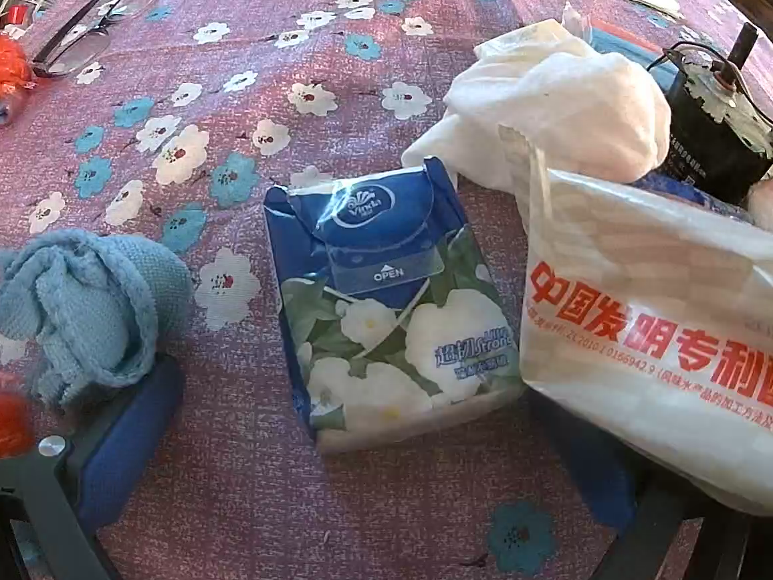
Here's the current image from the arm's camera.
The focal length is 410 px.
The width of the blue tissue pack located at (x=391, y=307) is 5.4 cm.
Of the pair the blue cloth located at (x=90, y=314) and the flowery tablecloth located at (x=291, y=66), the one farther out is the flowery tablecloth.
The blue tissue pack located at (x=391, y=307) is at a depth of 9.8 cm.
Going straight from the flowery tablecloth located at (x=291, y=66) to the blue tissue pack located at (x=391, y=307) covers 13.9 cm.
